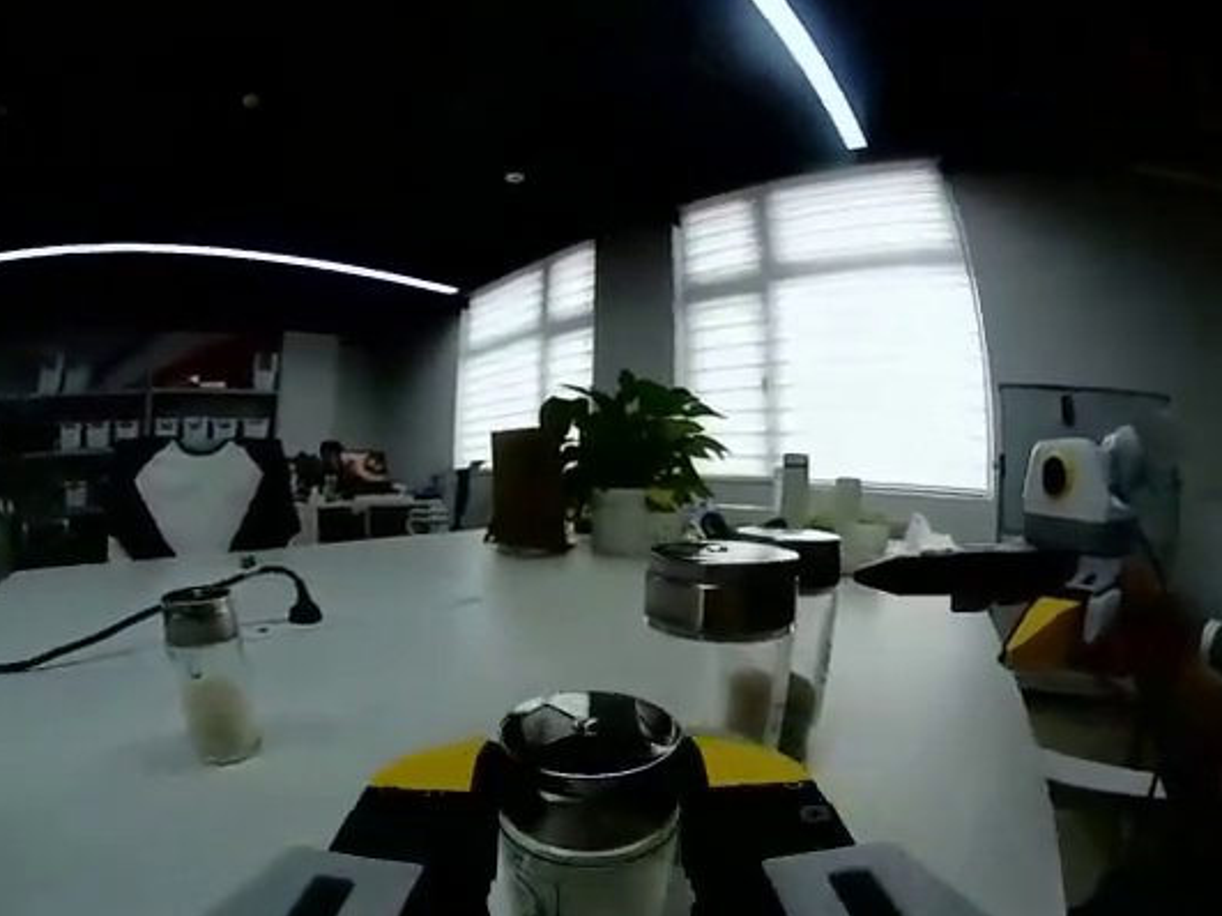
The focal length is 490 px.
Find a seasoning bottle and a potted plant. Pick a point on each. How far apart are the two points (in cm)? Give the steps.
Seasoning bottle: at (723, 597), depth ≈ 14.5 cm
Potted plant: at (636, 440), depth ≈ 90.6 cm
Gap across the image ≈ 19.1 cm
Depth gap = 90.6 − 14.5 = 76.1 cm
Distance = √(gap across the image² + depth gap²) = √(19.1² + 76.1²) = 78.5 cm
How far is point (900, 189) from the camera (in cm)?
165.4
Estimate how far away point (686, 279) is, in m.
2.60
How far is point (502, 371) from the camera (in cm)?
376.7
